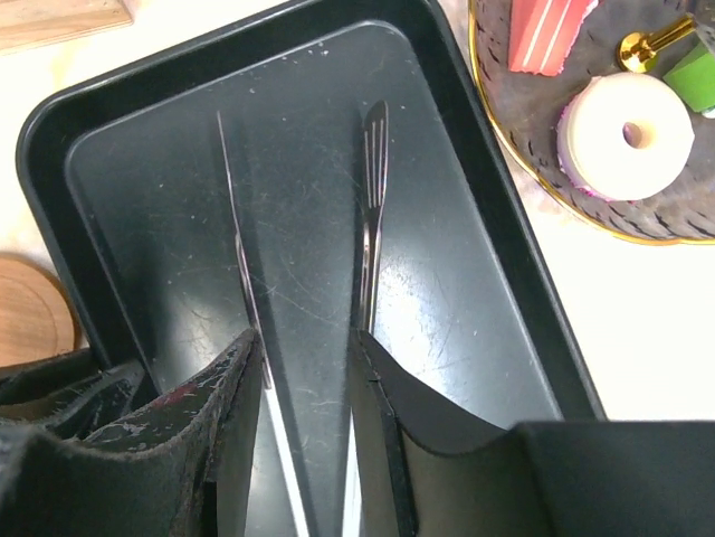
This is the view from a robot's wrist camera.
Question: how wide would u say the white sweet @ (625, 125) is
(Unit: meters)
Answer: 0.069m

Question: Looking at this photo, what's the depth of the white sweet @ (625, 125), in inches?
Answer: 10.0in

